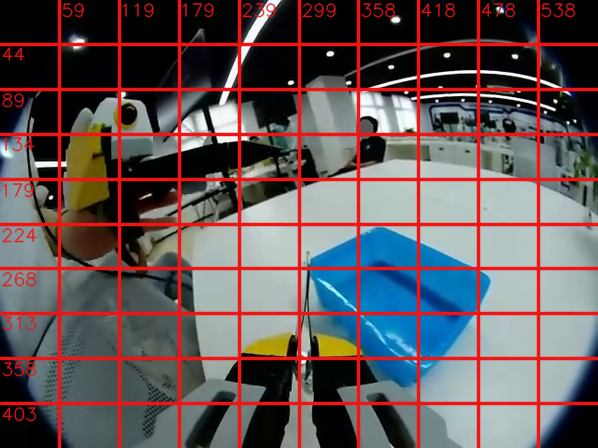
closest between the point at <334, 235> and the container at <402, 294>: container at <402, 294>
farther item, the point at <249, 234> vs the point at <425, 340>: point at <249, 234>
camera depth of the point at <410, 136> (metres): 3.930
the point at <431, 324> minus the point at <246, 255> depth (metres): -0.237
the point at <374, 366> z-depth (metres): 0.140
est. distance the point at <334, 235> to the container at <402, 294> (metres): 0.196
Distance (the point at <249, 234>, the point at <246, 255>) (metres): 0.108
